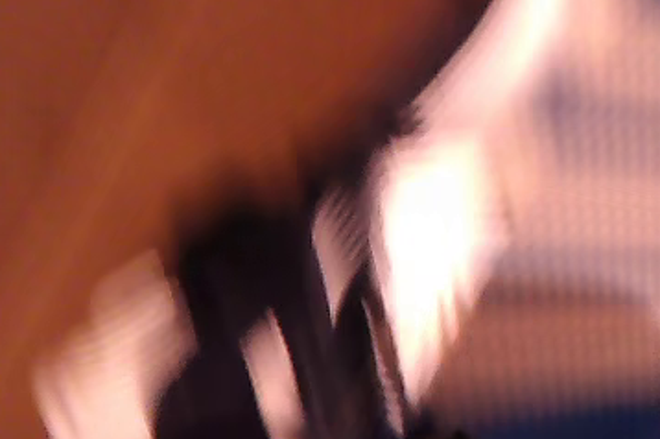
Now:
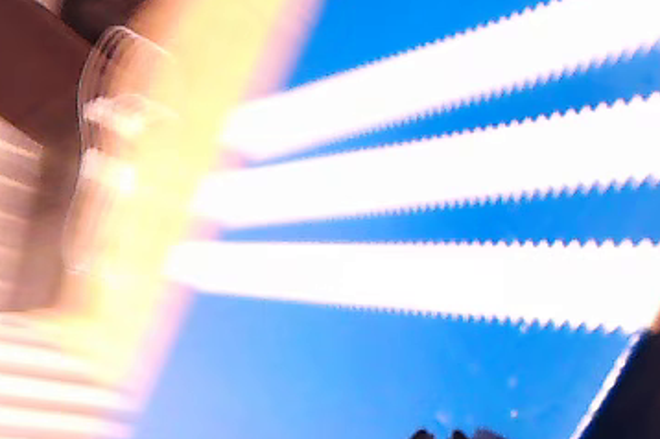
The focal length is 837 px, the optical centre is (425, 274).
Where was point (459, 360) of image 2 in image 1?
moved
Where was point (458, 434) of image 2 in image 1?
on the gripper
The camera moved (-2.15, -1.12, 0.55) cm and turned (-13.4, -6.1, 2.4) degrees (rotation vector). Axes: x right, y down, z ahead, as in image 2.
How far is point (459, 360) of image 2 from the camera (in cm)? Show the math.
Same point in image 1: it moved, so can't triangulate
Depth ≈ 15.5 cm
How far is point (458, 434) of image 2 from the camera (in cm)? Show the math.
Same point in image 1: it moves with the camera, so can't triangulate
Depth ≈ 12.8 cm
